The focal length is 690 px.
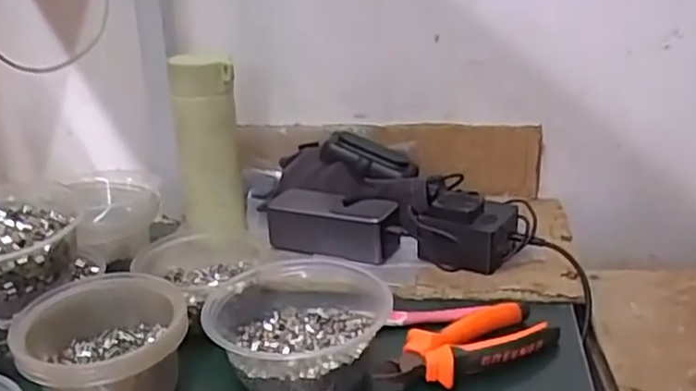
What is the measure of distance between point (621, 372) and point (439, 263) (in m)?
0.182

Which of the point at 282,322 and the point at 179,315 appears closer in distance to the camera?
the point at 179,315

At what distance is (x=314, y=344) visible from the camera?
0.526m

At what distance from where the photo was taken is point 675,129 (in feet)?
2.501

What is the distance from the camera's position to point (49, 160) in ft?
2.940

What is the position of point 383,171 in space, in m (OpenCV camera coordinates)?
(0.037, -0.025, 0.738)

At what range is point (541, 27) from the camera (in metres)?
0.681

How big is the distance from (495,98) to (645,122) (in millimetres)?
163

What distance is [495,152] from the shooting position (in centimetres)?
79.0

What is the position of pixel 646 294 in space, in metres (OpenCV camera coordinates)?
(0.271, 0.090, 0.637)

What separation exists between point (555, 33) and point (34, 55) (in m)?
0.638

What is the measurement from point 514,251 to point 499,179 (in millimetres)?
193

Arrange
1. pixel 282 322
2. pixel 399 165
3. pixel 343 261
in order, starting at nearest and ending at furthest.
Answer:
pixel 282 322, pixel 343 261, pixel 399 165

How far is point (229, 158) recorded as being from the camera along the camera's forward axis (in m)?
0.711

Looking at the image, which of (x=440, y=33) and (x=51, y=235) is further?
(x=440, y=33)

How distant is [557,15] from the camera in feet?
2.166

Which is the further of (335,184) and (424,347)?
(335,184)

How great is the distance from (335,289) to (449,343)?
5.71 inches

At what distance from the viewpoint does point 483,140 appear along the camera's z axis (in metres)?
0.780

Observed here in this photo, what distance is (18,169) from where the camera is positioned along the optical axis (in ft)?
2.965

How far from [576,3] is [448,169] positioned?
0.773ft

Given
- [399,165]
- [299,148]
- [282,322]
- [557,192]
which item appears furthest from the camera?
[557,192]

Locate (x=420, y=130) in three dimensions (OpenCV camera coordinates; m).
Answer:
(0.081, -0.073, 0.785)
